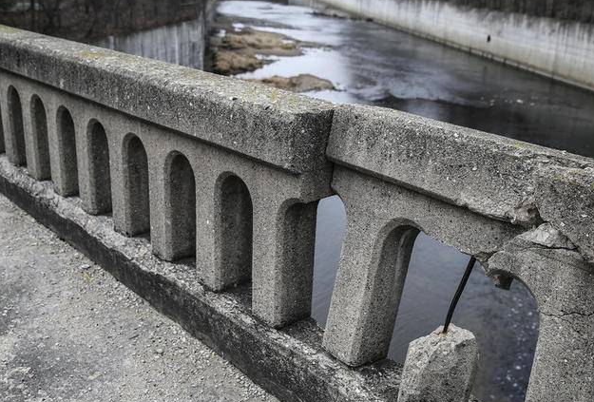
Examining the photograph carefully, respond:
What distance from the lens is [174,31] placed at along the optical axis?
26.7 m

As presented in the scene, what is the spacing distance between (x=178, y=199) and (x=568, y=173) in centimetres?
282

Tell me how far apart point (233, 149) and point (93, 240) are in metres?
2.12

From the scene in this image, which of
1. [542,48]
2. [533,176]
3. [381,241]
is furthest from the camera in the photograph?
[542,48]

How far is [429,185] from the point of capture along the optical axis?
2.83 meters

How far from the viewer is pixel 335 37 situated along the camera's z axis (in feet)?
152

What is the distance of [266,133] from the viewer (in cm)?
337

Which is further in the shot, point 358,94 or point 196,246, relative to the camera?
point 358,94

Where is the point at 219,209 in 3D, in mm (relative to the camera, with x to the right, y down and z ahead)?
(-484, 53, 4029)

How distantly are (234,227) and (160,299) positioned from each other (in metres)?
0.89

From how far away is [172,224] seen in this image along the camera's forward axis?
4487 millimetres

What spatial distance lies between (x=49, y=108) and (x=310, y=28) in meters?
50.4

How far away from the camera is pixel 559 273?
244 centimetres

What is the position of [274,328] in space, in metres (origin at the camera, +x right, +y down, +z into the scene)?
(-0.13, 0.75, 3.81)

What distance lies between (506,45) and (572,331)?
123 ft

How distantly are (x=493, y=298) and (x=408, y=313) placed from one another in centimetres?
168

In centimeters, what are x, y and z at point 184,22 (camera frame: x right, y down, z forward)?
(-507, -809, 2932)

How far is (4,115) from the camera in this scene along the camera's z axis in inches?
254

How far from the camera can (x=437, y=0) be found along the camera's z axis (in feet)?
161

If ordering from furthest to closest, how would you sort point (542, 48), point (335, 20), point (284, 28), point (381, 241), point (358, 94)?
point (335, 20)
point (284, 28)
point (542, 48)
point (358, 94)
point (381, 241)

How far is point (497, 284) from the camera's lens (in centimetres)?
274

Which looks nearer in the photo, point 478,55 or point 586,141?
point 586,141

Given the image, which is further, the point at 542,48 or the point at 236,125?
the point at 542,48
